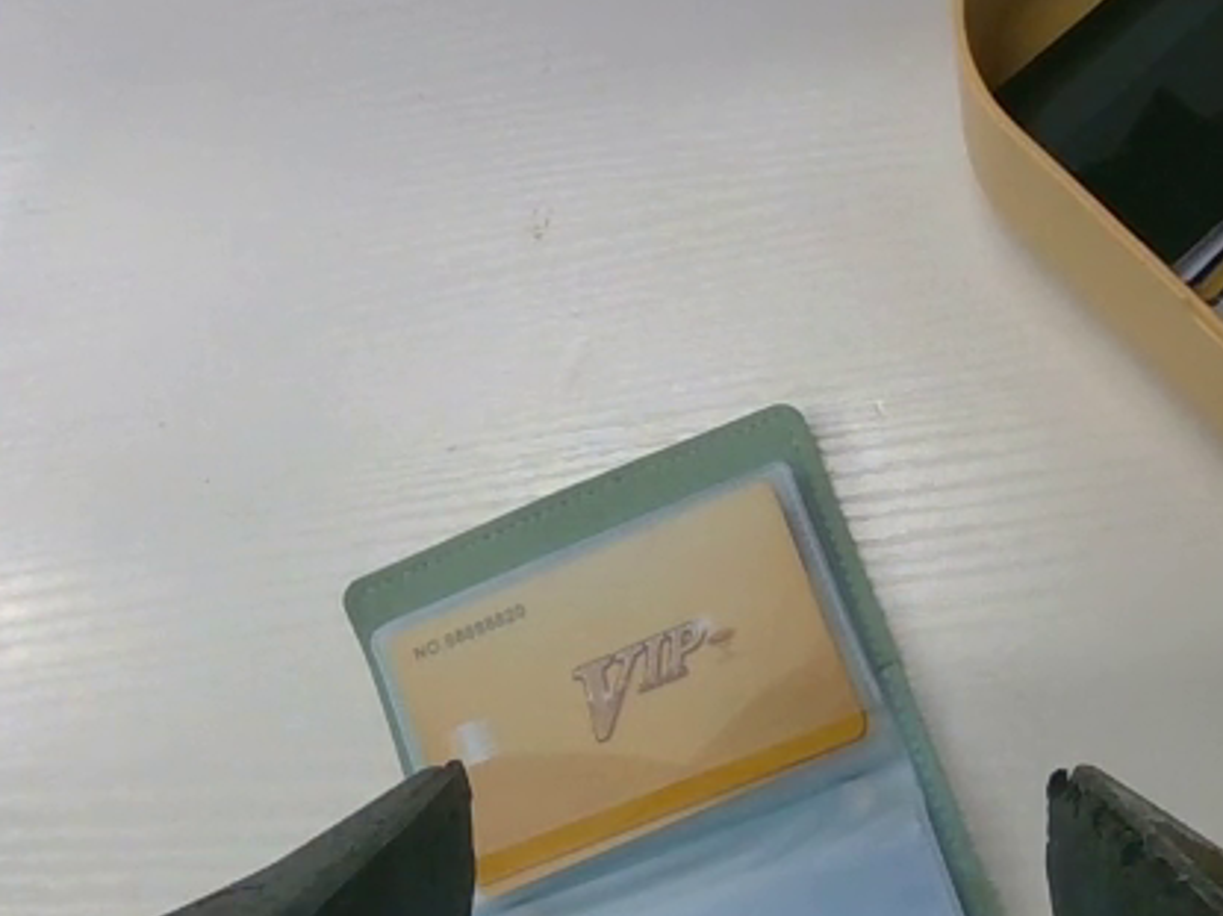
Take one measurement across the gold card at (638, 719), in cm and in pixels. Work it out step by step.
True size ≈ 5.7 cm
Edge pixels: (568, 555), (680, 815)
Apparent size = √((680 - 568)² + (815 - 555)²) = 283 px
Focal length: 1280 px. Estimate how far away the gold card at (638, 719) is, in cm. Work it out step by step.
Distance from the camera = focal length × true size / apparent size = 1280 × 5.7 / 283 = 25.8 cm
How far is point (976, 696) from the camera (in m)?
0.250
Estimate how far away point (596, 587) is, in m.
0.256
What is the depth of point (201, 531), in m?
0.286
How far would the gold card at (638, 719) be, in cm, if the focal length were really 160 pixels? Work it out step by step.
Distance from the camera = focal length × true size / apparent size = 160 × 5.7 / 283 = 3.2 cm
